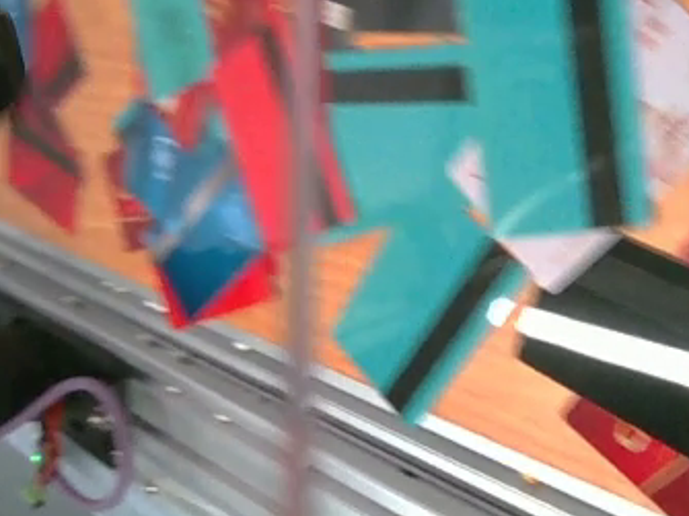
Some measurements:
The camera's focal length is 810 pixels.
foreground pick, the surface at [3, 23] vs the surface at [216, 260] - The surface at [3, 23]
the surface at [186, 262] to the surface at [216, 260] dist - 1 inch
closer: the surface at [177, 500] or the surface at [548, 338] - The surface at [548, 338]
the surface at [295, 502]/the surface at [365, 11] farther from lens - The surface at [295, 502]
